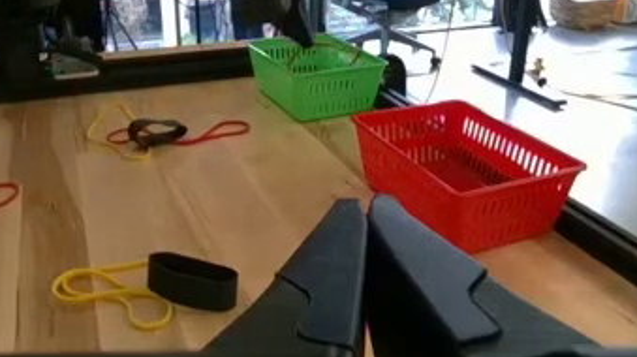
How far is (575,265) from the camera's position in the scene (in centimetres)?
41.5

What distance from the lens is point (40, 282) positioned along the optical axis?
1.269 feet

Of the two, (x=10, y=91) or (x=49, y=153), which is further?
(x=10, y=91)

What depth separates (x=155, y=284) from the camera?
1.226 ft

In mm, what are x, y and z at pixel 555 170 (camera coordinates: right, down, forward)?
(172, -7, 445)

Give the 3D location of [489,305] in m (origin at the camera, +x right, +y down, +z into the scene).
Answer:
(0.018, 0.014, 0.068)

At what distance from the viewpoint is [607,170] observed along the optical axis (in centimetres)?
246.8

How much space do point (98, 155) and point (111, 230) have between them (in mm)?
139

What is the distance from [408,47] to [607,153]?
4.637ft

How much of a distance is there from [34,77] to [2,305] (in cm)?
39.3

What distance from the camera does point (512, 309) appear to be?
67 mm

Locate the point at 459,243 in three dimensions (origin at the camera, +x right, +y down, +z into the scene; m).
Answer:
(0.093, 0.042, 0.409)

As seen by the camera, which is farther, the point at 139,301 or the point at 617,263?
the point at 617,263

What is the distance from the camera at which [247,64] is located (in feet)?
2.567

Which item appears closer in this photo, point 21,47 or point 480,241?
point 480,241

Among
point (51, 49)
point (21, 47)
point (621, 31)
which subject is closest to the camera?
point (21, 47)

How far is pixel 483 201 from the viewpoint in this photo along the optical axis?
0.391m

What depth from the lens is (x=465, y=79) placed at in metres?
3.445

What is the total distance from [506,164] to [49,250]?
346 mm

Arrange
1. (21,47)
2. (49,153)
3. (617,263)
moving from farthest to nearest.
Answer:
(21,47), (49,153), (617,263)

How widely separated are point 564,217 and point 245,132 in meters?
0.313

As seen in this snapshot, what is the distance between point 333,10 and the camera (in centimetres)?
348.5

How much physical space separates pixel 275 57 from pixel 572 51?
3811 mm
